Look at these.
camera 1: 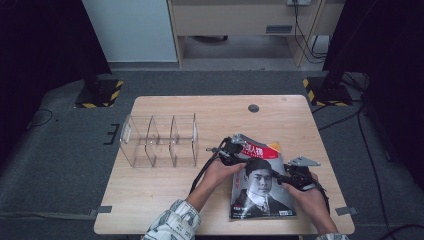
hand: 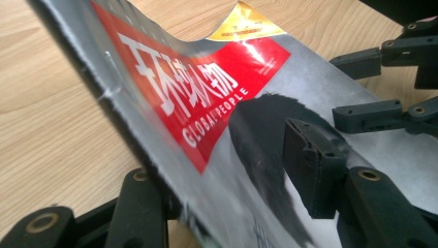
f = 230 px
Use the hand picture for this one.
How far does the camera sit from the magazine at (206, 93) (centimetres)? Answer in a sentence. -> Along the camera's viewing axis, the magazine at (206, 93) is 15.5 cm out.
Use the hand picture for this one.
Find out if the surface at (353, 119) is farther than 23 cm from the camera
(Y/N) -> N
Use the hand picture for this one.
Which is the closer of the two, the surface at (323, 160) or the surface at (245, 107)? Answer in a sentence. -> Looking at the surface at (323, 160) and the surface at (245, 107), what sits nearer the lens is the surface at (323, 160).
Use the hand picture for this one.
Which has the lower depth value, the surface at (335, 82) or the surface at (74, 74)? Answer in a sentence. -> In the depth comparison of the surface at (335, 82) and the surface at (74, 74), the closer one is the surface at (74, 74).
